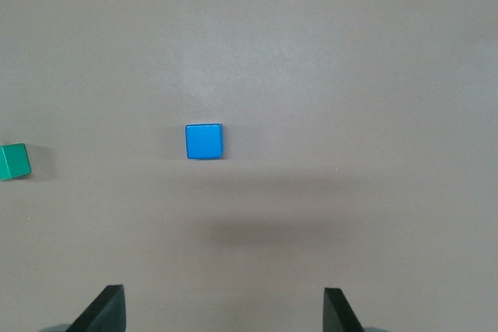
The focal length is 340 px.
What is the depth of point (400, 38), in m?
0.51
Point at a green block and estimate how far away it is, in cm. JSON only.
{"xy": [2, 162], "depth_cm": 50.3}
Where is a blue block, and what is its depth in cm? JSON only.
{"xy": [204, 142], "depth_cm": 49.6}
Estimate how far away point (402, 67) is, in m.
0.52
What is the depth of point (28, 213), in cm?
56.5
